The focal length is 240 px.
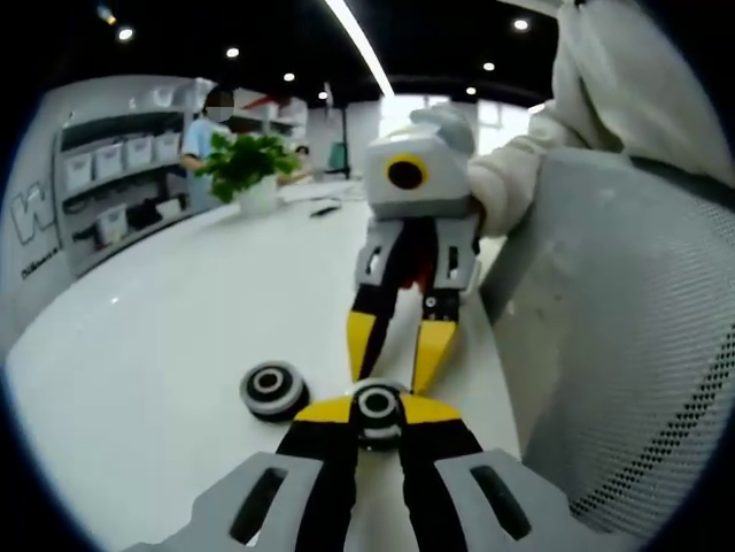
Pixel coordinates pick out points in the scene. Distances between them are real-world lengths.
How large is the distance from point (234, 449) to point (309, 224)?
20.22 inches

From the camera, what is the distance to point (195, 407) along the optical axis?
12.3cm

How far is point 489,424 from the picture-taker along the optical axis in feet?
0.388

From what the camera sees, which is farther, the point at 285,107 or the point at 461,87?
the point at 461,87

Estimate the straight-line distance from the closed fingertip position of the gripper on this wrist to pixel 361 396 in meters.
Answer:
0.014

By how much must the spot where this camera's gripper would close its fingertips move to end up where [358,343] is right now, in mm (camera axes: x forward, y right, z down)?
(36, -13, -20)

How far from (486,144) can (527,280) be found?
5219mm

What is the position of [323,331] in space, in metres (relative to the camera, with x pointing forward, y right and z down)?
(0.207, -0.043, 0.043)

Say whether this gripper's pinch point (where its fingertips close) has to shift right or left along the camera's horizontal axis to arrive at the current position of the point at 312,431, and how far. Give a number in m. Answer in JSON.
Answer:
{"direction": "left", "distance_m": 0.024}

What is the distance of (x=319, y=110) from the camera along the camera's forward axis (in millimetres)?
4232

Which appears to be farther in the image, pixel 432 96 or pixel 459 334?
pixel 432 96

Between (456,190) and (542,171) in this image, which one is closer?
(456,190)

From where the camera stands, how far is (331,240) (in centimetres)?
43.4

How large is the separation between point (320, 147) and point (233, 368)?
17.578ft

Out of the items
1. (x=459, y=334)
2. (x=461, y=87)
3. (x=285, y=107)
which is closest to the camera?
(x=459, y=334)

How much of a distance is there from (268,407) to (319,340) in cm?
8.5

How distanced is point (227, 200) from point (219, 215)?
10.81 inches

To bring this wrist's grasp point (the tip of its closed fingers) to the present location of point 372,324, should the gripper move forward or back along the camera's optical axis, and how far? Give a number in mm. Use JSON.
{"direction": "forward", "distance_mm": 37}

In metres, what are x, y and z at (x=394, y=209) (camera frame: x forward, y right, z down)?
(0.174, 0.016, -0.053)

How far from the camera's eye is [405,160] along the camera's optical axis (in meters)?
0.138

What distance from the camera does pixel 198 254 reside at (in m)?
0.423

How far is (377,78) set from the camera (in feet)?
10.175

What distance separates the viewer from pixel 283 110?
3.260m

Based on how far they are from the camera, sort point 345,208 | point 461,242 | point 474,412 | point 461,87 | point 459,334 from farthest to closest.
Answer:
point 461,87 → point 345,208 → point 459,334 → point 461,242 → point 474,412

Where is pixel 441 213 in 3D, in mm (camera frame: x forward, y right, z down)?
(168, 50, -50)

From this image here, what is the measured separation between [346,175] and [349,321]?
6.863 feet

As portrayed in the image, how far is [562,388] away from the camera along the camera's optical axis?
12.8 centimetres
